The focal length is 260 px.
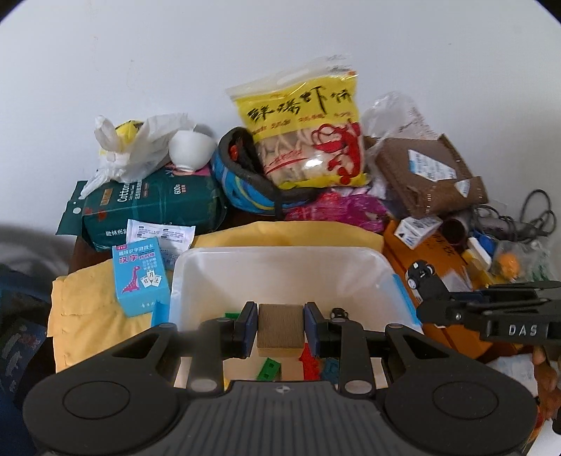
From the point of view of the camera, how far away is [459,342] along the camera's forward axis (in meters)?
0.359

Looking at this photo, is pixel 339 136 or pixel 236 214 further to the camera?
pixel 236 214

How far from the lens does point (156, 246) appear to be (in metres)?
0.382

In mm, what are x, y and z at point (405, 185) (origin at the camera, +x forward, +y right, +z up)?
(445, 239, 120)

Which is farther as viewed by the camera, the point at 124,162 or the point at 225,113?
the point at 225,113

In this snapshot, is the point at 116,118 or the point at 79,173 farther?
the point at 79,173

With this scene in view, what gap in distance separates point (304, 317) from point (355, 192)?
0.470m

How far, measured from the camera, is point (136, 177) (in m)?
0.453

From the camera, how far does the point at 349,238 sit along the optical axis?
1.543ft

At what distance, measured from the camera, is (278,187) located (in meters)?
0.523

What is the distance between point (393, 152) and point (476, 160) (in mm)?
438

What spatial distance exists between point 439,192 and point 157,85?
610 millimetres

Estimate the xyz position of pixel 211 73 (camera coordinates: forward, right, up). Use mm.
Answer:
(440, -141, 363)

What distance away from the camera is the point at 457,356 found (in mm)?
64

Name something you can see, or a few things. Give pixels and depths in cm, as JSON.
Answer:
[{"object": "yellow cloth", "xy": [91, 316], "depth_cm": 31.2}, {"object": "blue card box", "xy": [140, 277], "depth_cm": 34.1}, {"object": "white plastic bin", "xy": [281, 256], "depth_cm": 32.8}, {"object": "green tissue pack", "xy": [154, 207], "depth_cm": 42.5}, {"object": "brown wooden block", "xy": [281, 328], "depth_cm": 13.5}, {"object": "brown parcel", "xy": [424, 172], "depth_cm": 47.7}]

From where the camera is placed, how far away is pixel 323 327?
0.109 metres

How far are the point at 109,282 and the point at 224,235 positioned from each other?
22.4 centimetres

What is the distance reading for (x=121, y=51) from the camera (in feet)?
1.083
